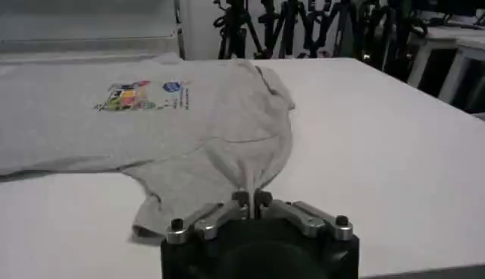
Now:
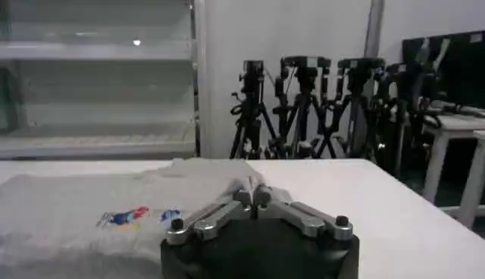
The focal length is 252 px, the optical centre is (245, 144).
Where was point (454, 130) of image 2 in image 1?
[438, 40]
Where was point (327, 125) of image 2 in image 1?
[314, 39]
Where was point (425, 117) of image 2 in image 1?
[413, 26]
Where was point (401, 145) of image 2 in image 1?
[385, 58]
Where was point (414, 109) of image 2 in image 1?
[402, 17]
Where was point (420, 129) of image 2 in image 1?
[406, 39]
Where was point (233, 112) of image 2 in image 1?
[215, 24]
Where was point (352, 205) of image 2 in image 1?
[336, 89]
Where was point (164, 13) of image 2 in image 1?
out of view
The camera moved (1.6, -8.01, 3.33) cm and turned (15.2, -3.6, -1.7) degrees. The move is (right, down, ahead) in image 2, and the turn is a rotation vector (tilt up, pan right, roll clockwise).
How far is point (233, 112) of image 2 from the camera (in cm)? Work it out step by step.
Match in image 1: (215, 24)
Lens distortion: small
Corrected for the turn = (215, 24) rotated by (-15.2, 3.6, 1.7) degrees = (235, 98)
Disparity in y = 98 - 112 = -14 px
Pixels from centre = 98 - 144 = -46 px
Depth = (focal length * move down - pixels from centre * move ahead) / disparity = (252 * (-8.01) - (-46) * 3.33) / (-14) = (-2018.52 - (-153.18)) / (-14) = -1865.34 / (-14) = 133.2 cm
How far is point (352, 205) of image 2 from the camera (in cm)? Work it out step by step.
Match in image 1: (336, 89)
Lens distortion: small
Corrected for the turn = (336, 89) rotated by (-15.2, 3.6, 1.7) degrees = (353, 159)
Disparity in y = 159 - 205 = -46 px
Pixels from centre = 159 - 144 = 15 px
Depth = (focal length * move down - pixels from centre * move ahead) / disparity = (252 * (-8.01) - 15 * 3.33) / (-46) = (-2018.52 - 49.95) / (-46) = -2068.47 / (-46) = 45.0 cm
